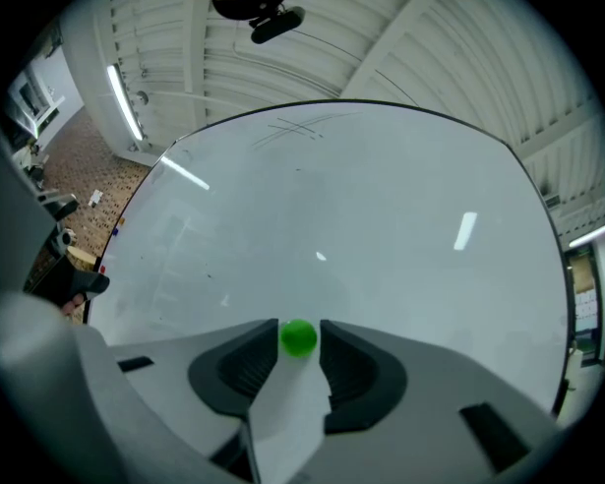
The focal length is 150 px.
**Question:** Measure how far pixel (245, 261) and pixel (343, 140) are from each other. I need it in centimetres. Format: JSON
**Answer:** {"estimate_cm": 22.6}

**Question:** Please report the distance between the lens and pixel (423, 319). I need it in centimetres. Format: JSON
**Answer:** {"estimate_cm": 9.6}

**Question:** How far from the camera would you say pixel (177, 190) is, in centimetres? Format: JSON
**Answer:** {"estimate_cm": 24.9}

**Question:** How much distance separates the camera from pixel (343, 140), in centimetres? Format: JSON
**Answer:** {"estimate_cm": 20.4}

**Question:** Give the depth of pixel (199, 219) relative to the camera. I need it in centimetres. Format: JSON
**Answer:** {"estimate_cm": 19.1}

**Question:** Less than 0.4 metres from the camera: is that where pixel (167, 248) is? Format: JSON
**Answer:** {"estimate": true}

